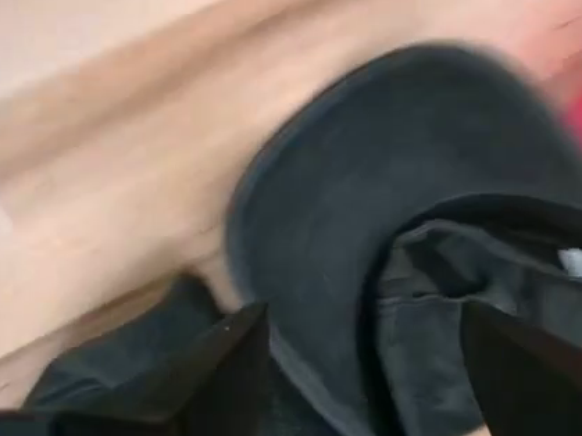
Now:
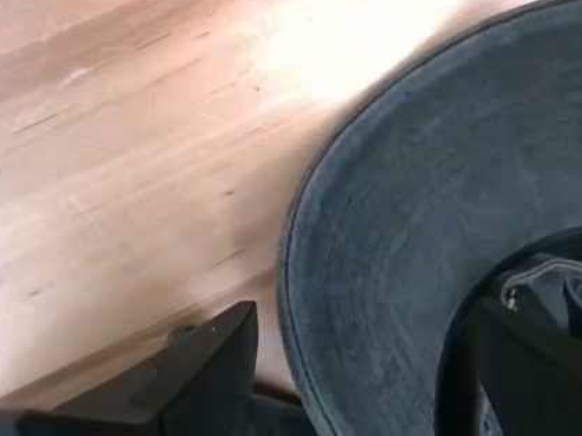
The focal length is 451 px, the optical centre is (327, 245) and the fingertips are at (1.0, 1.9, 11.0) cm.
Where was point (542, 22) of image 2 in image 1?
[382, 69]
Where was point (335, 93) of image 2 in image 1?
[268, 119]
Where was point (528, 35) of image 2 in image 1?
[377, 77]
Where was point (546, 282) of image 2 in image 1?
[428, 238]
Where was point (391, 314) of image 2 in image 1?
[315, 265]
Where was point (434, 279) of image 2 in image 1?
[347, 241]
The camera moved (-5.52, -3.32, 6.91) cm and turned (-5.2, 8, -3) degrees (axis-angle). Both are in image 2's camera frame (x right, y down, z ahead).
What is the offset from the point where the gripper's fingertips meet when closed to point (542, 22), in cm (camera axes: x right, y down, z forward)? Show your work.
Same point in image 1: (382, 69)
Lens distortion: small
With the camera's turn undone = (382, 69) rotated by (5.2, -8, 3) degrees = (330, 23)
Shift in x = 330 - 542 = -212 px
Pixels from centre = 330 - 327 = 3 px
Depth = (focal length * move right - pixels from centre * move ahead) / shift = (451 * (-5.52) - 3 * 6.91) / (-212) = (-2489.52 - 20.73) / (-212) = -2510.25 / (-212) = 11.8 cm
Right of the camera = (x - centre x) * depth / focal length = (542 - 327) * 11.8 / 451 = 5.6 cm
Down from the camera = (y - centre y) * depth / focal length = (22 - 245) * 11.8 / 451 = -5.8 cm
Offset = (right, down, depth) - fingertips = (5.6, -5.8, 11.8) - (1.0, 1.9, 11.0) = (4.6, -7.7, 0.8) cm
Between the fingers? no
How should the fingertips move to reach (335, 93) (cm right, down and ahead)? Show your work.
Same point in image 1: (268, 119)
Lens distortion: small
With the camera's turn undone = (268, 119) rotated by (5.2, -8, 3) degrees = (208, 64)
Shift in x = 208 - 335 = -127 px
Pixels from centre = 208 - 327 = -119 px
Depth = (focal length * move right - pixels from centre * move ahead) / shift = (451 * (-5.52) - (-119) * 6.91) / (-127) = (-2489.52 - (-822.29)) / (-127) = -1667.23 / (-127) = 13.1 cm
Right of the camera = (x - centre x) * depth / focal length = (335 - 327) * 13.1 / 451 = 0.2 cm
Down from the camera = (y - centre y) * depth / focal length = (93 - 245) * 13.1 / 451 = -4.4 cm
Offset = (right, down, depth) - fingertips = (0.2, -4.4, 13.1) - (1.0, 1.9, 11.0) = (-0.8, -6.3, 2.1) cm
Between the fingers? no
